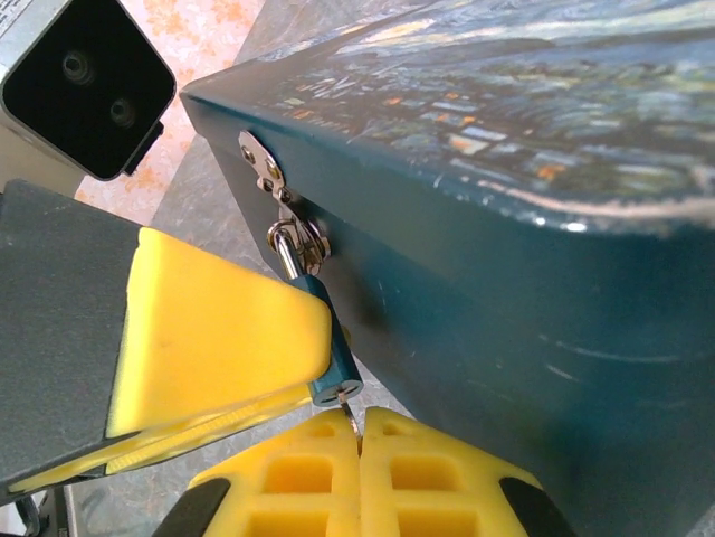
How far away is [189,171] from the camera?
1.843ft

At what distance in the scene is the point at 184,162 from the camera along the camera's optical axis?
1.948 ft

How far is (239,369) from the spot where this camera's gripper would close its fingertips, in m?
0.033

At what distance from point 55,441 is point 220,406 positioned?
25 millimetres

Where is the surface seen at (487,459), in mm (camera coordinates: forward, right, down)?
(69, 20, 31)

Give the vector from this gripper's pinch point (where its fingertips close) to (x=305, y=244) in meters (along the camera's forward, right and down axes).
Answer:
(0.014, -0.014, -0.040)

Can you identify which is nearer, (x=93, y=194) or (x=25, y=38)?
(x=25, y=38)

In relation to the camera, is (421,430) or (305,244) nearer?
(421,430)

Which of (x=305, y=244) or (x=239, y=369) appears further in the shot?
(x=305, y=244)

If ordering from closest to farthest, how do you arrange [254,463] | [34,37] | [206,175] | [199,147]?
1. [254,463]
2. [34,37]
3. [206,175]
4. [199,147]

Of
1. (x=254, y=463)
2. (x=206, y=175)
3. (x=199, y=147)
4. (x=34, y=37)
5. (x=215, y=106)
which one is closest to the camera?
(x=254, y=463)

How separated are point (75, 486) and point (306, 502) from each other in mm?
504

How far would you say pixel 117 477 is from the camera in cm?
37.7

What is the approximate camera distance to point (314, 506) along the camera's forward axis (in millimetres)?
59

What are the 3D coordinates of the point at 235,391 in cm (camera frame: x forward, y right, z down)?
(7.4, -2.2, 2.1)

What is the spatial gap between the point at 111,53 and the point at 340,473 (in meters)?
0.125

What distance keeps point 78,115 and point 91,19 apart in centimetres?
2.5

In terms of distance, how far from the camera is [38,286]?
75 mm

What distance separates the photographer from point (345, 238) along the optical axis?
0.099 m

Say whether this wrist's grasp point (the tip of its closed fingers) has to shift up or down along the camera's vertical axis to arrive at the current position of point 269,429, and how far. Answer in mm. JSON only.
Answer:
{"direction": "down", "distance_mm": 62}

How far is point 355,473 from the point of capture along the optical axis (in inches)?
2.59

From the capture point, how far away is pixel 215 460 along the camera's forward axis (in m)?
0.285

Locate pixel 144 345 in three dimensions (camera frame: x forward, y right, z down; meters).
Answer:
(0.070, -0.035, 0.013)

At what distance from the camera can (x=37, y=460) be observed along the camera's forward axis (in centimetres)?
6.6

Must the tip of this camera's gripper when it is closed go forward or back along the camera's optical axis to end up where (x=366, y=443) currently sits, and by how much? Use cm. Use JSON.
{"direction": "back", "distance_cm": 1.9}
